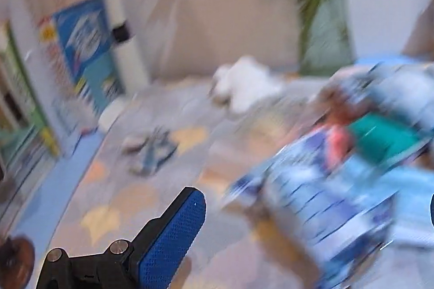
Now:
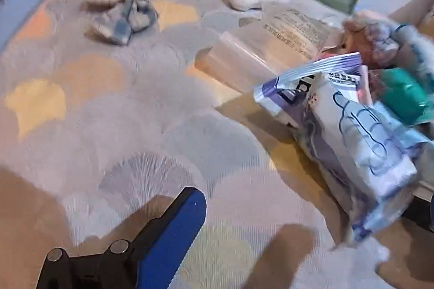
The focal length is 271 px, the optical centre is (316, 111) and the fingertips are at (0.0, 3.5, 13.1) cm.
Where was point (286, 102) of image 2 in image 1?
[255, 194]
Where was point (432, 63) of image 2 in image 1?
[406, 94]
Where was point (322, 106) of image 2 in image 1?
[267, 193]
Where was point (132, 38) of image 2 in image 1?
[159, 166]
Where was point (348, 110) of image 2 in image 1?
[284, 191]
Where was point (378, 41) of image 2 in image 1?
[346, 100]
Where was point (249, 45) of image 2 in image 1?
[236, 149]
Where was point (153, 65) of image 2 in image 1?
[174, 183]
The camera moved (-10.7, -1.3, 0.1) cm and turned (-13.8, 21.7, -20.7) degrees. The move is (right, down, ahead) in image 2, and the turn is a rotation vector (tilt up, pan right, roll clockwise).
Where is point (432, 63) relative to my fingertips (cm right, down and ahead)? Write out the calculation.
Match in image 1: (406, 94)
Lens distortion: large, but it has little effect on this depth
Without the rotation = (406, 94) rotated by (13.8, -21.7, 20.7) degrees = (315, 44)
Disparity in x = 315 - 432 = -117 px
Pixels from centre = 315 - 316 = -1 px
Depth = (focal length · move right - pixels from centre · move ahead) / disparity = (271 · (-10.7) - (-1) · 0.1) / (-117) = (-2899.7 - (-0.1)) / (-117) = -2899.6 / (-117) = 24.8 cm
Right of the camera ≈ 11.6 cm
Down from the camera ≈ -4.8 cm
From the fingertips = (right, down, depth) - fingertips = (11.6, -4.8, 24.8) - (0.0, 3.5, 13.1) = (11.6, -8.3, 11.7) cm
Is that point where the fingertips would close? no
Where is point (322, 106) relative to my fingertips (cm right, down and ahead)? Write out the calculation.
Match in image 1: (267, 193)
Lens distortion: small
Without the rotation = (267, 193) rotated by (13.8, -21.7, 20.7) degrees = (134, 88)
Disparity in x = 134 - 322 = -188 px
Pixels from centre = 134 - 316 = -182 px
Depth = (focal length · move right - pixels from centre · move ahead) / disparity = (271 · (-10.7) - (-182) · 0.1) / (-188) = (-2899.7 - (-18.2)) / (-188) = -2881.5 / (-188) = 15.3 cm
Right of the camera = (x - centre x) · depth / focal length = (322 - 316) · 15.3 / 271 = 0.3 cm
Down from the camera = (y - centre y) · depth / focal length = (106 - 111) · 15.3 / 271 = -0.3 cm
From the fingertips = (right, down, depth) - fingertips = (0.3, -0.3, 15.3) - (0.0, 3.5, 13.1) = (0.3, -3.8, 2.2) cm
Is that point where the fingertips would close? no
